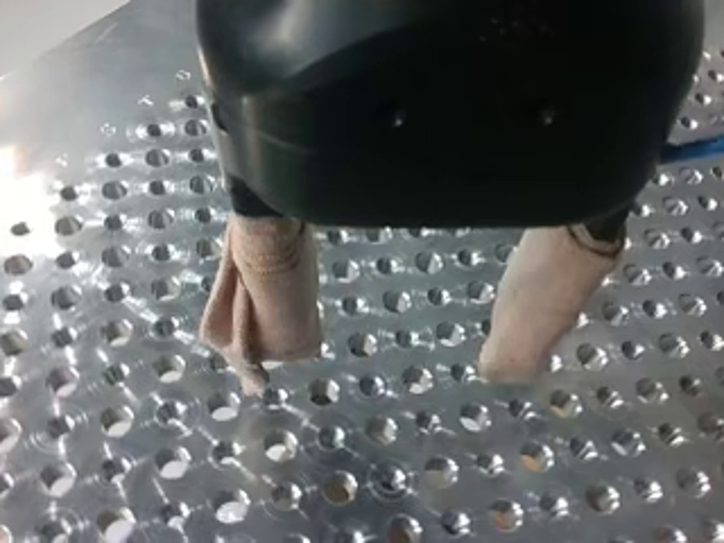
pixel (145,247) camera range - 0.22 m
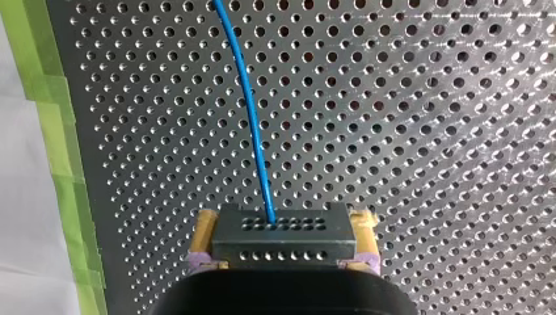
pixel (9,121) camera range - 0.41 m
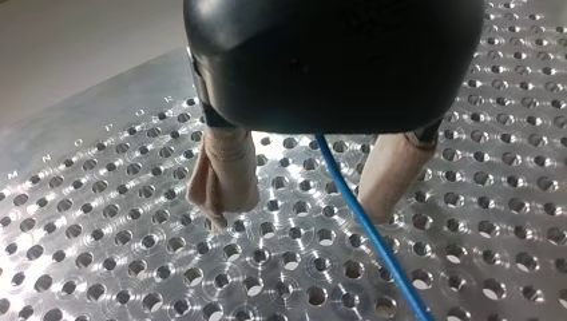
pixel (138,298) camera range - 0.18 m
